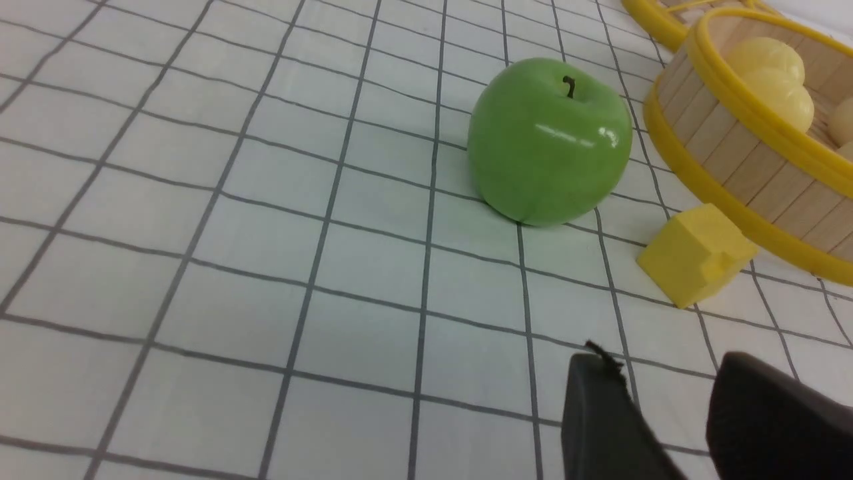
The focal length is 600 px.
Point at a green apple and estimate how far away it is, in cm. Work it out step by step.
Position in the image: (549, 131)
Edge pixels: (509, 217), (582, 71)
Size in pixels = √((582 − 509)² + (217 − 71)²) = 163 px
True size ≈ 7.8 cm
Depth = focal length × true size / size in pixels = 600 × 7.8 / 163 = 28.7 cm
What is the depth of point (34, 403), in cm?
18.2
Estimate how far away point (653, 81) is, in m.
0.479
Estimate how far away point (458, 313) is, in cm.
25.6
